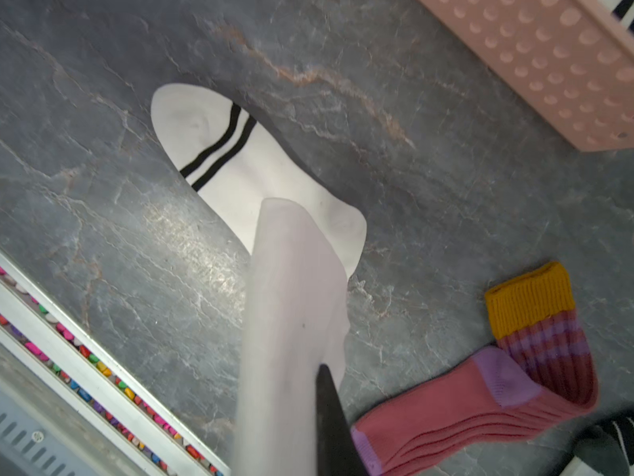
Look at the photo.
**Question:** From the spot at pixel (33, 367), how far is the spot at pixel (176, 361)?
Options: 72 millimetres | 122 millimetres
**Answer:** 122 millimetres

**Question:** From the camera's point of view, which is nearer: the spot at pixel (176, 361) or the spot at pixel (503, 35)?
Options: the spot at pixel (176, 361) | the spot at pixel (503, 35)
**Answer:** the spot at pixel (503, 35)

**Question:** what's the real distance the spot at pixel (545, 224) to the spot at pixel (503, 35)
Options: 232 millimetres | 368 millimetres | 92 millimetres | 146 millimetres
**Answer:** 146 millimetres

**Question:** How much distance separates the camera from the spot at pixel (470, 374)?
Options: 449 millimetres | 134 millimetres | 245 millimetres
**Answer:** 245 millimetres

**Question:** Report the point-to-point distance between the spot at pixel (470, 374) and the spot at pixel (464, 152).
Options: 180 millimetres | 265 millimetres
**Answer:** 180 millimetres

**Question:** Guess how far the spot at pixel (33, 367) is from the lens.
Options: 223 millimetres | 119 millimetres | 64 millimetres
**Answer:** 223 millimetres

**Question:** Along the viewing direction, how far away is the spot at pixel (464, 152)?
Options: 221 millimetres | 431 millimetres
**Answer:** 221 millimetres

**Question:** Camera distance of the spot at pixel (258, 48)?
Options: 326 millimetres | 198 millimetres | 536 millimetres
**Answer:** 198 millimetres

